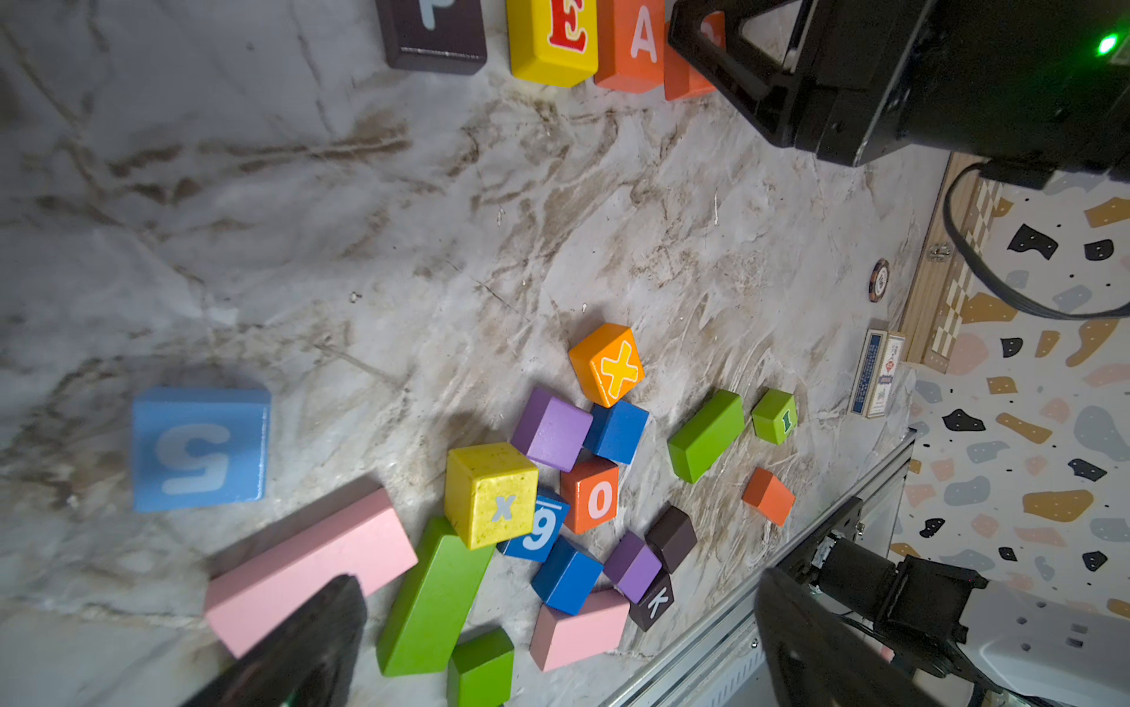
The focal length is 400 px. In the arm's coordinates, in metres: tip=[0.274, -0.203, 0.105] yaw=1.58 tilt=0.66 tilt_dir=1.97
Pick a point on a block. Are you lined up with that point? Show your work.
Block: at (198, 428)
Spot straight below the gripper: (430, 447)
Gap right in the image: about -0.069 m
Gap up in the image: about 0.030 m
Image right, in the arm's axes = (cos(yaw), sin(yaw)) = (cos(1.58), sin(1.58)) = (-0.009, 1.000)
Image up, in the arm's axes = (-sin(yaw), cos(yaw)) = (-1.000, -0.009)
Move = gap right * image right + gap up * image up = -0.069 * (-0.009, 1.000) + 0.030 * (-1.000, -0.009) = (-0.029, -0.069) m
Target = tip + move = (0.274, -0.203) + (-0.029, -0.069) = (0.245, -0.272) m
Length of the move = sqrt((-0.029)^2 + (-0.069)^2) = 0.075 m
Lined up (within 0.02 m)? 0.075 >= 0.02, so no
